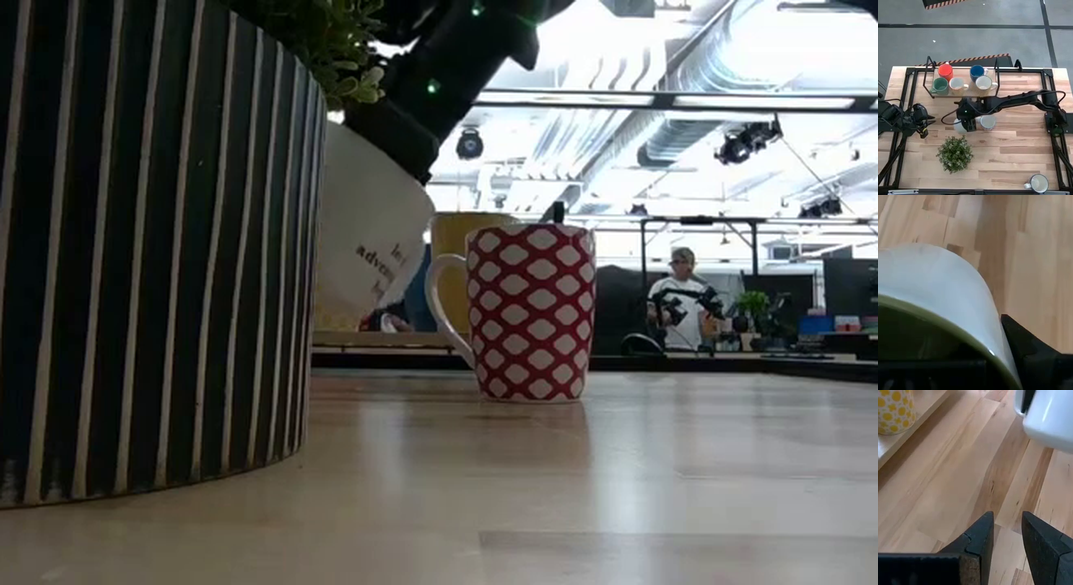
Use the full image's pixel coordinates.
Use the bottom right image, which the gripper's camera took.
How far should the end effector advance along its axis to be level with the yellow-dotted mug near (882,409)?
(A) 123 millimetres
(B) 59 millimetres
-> A
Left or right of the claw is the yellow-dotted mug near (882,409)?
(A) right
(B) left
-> B
